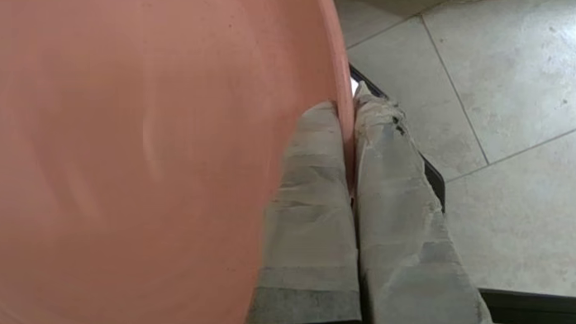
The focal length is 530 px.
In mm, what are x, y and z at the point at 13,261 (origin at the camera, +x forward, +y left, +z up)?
(198, 100, -36)

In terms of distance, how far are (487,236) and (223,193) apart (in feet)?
3.291

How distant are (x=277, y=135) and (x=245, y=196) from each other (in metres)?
0.023

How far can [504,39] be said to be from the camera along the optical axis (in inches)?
38.88

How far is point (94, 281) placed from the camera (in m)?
0.194

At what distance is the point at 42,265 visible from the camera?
19.7cm

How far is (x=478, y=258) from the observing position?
3.541ft

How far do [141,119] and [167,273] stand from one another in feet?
0.173

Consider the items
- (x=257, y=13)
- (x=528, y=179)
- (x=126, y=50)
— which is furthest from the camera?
(x=528, y=179)

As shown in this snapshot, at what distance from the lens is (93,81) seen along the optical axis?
0.589 ft

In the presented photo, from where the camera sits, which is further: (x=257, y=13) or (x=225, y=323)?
(x=225, y=323)

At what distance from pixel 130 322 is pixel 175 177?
0.055 meters

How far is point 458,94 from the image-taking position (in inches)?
40.59

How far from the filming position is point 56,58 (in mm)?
181

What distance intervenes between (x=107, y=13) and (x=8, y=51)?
0.042 m

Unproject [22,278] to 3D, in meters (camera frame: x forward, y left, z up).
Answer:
(0.198, 0.096, -0.042)

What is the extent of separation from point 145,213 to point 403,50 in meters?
0.933

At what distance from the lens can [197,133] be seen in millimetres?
170

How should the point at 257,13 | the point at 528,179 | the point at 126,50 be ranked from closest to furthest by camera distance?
1. the point at 257,13
2. the point at 126,50
3. the point at 528,179

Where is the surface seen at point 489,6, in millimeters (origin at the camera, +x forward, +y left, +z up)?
(977, -379, 293)

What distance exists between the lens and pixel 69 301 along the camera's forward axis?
196 mm

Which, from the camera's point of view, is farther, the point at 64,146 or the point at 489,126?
the point at 489,126

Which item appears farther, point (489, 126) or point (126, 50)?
point (489, 126)
